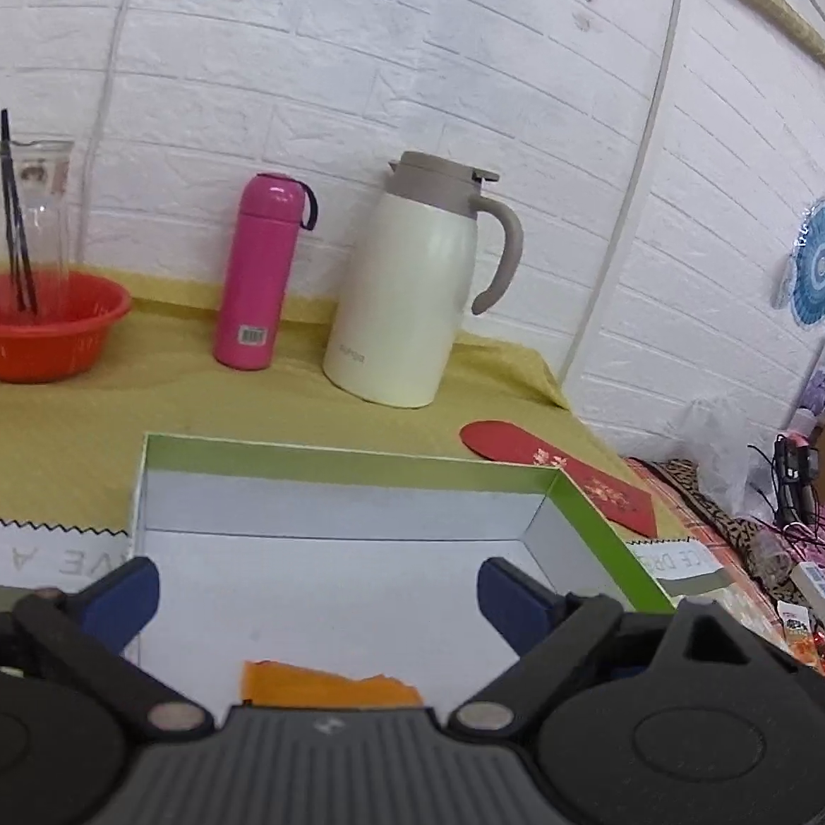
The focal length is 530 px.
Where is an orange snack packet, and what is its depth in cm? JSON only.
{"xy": [272, 684], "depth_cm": 21.9}
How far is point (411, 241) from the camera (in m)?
0.477
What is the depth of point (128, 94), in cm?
42.7
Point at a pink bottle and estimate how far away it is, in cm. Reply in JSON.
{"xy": [272, 206], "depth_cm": 46.2}
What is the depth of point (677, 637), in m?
0.071
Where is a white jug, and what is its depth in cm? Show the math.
Position in the image: (408, 279)
Endpoints: (354, 253), (486, 310)
Apparent size = √((486 - 354)² + (310 - 253)²) = 144 px
Physical size ≈ 14.5 cm
Distance from the camera = focal length × physical size / apparent size = 530 × 14.5 / 144 = 53.4 cm
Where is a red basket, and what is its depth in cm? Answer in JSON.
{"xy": [48, 353], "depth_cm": 38.5}
